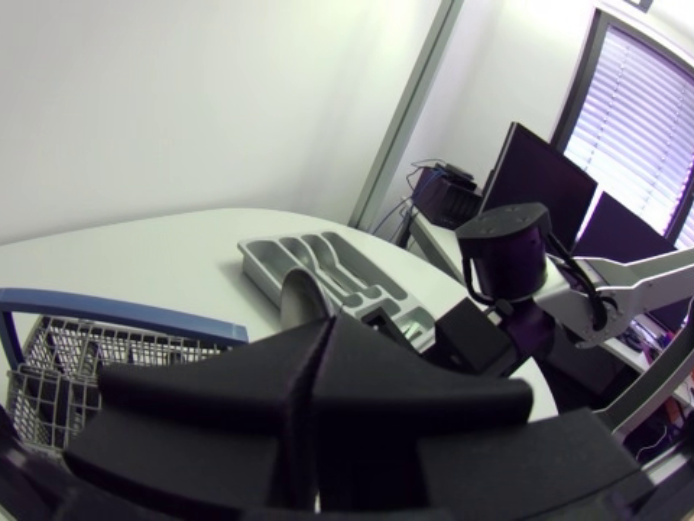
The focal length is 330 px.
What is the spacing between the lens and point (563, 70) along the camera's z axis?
1.548m

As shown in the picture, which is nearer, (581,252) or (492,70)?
(581,252)

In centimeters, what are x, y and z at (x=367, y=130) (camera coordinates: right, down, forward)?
(8.2, -50.4, 120.8)

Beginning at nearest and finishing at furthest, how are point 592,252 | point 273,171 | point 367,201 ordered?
point 273,171
point 367,201
point 592,252

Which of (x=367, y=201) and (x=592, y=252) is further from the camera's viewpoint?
(x=592, y=252)

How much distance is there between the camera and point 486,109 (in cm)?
184.9

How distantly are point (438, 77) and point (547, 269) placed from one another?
1.599 meters

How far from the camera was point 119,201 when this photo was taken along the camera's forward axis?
0.580 metres

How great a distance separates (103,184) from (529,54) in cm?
236.2

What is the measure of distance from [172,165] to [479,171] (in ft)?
6.182

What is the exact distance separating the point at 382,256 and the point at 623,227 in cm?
135.7

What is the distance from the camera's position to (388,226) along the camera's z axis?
161.7 cm

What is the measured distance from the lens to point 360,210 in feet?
3.406

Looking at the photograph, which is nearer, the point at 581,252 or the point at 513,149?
the point at 513,149

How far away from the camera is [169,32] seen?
450 millimetres

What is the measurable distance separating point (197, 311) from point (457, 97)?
191.0cm

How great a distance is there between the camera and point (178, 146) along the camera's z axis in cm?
63.5

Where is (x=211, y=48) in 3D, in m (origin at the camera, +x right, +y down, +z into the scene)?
(-0.290, -0.444, 0.546)

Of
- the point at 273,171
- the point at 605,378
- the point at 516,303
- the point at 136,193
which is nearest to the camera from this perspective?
the point at 516,303

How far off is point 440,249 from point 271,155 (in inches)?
27.36

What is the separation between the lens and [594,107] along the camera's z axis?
163.8 cm

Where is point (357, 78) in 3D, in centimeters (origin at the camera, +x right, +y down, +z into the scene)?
(3.7, -60.4, 97.6)

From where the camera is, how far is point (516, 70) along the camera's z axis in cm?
168.3
